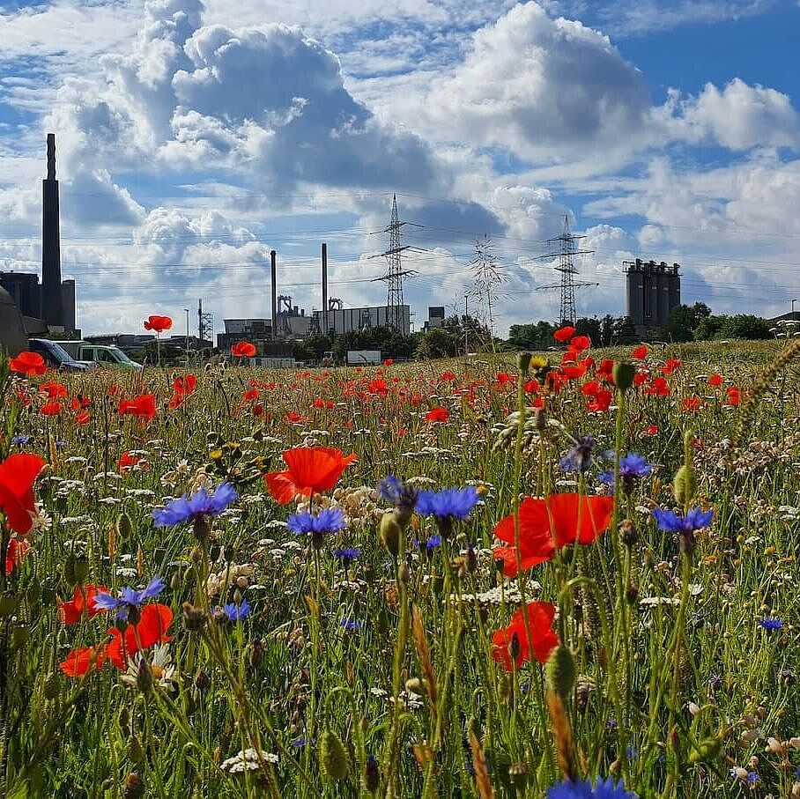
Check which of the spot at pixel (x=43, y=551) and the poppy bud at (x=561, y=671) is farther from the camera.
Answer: spot at pixel (x=43, y=551)
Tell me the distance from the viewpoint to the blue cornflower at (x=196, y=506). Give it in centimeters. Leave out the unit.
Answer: 67
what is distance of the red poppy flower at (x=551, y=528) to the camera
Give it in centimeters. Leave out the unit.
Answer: 66
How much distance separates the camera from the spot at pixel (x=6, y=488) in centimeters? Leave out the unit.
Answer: 66
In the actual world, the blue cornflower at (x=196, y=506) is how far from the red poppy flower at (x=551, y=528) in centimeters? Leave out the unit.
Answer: 18
